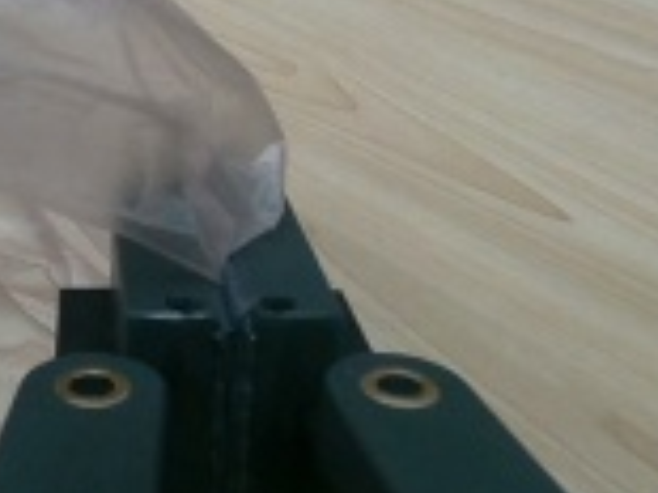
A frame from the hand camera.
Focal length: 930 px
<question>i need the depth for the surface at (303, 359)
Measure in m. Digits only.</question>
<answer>0.082</answer>
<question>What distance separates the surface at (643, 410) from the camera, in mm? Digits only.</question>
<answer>258</answer>
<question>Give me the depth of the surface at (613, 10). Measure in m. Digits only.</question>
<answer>0.350</answer>
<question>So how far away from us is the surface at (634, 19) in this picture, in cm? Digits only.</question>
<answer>34.9</answer>
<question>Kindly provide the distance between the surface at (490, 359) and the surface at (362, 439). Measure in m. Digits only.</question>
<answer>0.196</answer>
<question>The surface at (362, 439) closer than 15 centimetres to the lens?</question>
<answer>yep</answer>
